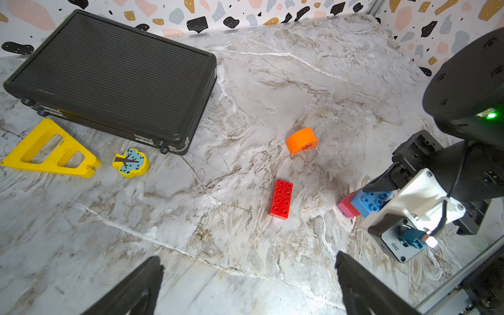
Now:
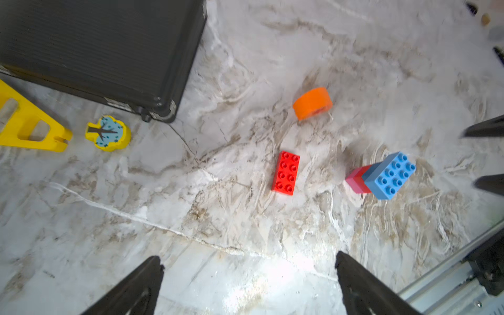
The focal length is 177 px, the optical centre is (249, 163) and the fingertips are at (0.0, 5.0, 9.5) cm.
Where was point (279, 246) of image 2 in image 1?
[277, 268]
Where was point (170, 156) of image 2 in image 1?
[180, 183]
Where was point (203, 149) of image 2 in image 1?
[209, 177]
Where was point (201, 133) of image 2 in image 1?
[208, 163]
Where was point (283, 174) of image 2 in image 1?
[278, 198]
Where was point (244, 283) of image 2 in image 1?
[244, 305]
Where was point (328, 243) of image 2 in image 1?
[323, 266]
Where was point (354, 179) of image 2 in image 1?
[344, 203]
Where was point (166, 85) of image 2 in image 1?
[184, 125]
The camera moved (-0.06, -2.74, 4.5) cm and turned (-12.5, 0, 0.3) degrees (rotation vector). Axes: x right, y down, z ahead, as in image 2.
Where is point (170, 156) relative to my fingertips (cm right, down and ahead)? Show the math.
Match in image 1: (180, 183)
Lens distortion: small, but non-square pixels can throw off triangulation
Estimated depth: about 28.3 cm
Right of the camera = (x - centre x) * depth / focal length = (170 - 249) * 28.3 / 177 = -12.6 cm
Down from the camera = (y - centre y) * depth / focal length = (156 - 163) * 28.3 / 177 = -1.1 cm
Offset = (right, down, depth) - fingertips = (-12.6, -1.1, 28.3) - (0.0, 5.0, 9.5) = (-12.6, -6.1, 18.8) cm
Between the fingers? no
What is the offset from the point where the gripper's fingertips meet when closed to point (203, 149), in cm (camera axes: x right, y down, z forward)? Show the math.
Match in image 1: (209, 177)
Lens distortion: small, but non-square pixels can throw off triangulation
Estimated depth: about 29.3 cm
Right of the camera = (x - centre x) * depth / focal length = (203 - 249) * 29.3 / 177 = -7.6 cm
Down from the camera = (y - centre y) * depth / focal length = (149 - 163) * 29.3 / 177 = -2.3 cm
Offset = (right, down, depth) - fingertips = (-7.6, -2.3, 29.3) - (0.0, 5.0, 9.5) = (-7.6, -7.3, 19.8) cm
Between the fingers? no
